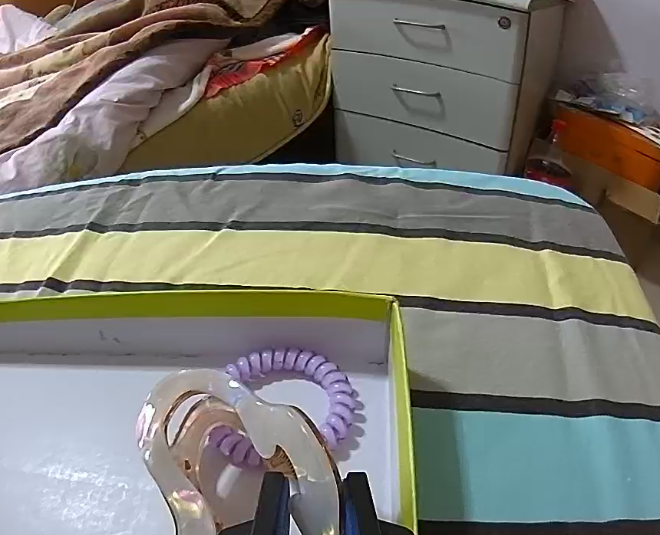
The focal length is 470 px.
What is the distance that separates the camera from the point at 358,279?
0.219m

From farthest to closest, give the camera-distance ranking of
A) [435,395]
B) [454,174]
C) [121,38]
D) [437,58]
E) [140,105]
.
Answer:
[121,38] → [437,58] → [140,105] → [454,174] → [435,395]

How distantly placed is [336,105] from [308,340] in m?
0.892

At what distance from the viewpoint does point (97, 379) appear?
0.569 ft

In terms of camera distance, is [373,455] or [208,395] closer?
[208,395]

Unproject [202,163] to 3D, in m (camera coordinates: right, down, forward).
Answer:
(-0.218, -0.188, 0.795)

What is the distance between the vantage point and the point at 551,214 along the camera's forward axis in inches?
10.39

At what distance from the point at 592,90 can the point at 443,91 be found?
0.453 metres

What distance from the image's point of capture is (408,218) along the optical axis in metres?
0.255

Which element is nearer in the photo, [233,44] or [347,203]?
[347,203]

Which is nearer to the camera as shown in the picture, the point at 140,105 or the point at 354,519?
the point at 354,519

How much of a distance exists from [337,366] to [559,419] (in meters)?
0.088

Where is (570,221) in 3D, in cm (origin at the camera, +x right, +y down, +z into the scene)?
(14.4, -3.4, 25.9)

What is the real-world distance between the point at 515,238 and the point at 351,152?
825 millimetres

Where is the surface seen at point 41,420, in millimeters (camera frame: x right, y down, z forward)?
(-117, 56, 158)

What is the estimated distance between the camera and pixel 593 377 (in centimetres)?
17.1

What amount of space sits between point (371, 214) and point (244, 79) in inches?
27.15

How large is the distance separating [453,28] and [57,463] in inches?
33.23

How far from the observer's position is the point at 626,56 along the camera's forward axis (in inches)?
35.90

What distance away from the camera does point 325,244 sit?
240mm

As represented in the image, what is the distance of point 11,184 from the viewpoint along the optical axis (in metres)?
0.487

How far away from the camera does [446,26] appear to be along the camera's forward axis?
748 mm

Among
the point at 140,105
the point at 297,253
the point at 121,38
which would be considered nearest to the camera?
the point at 297,253
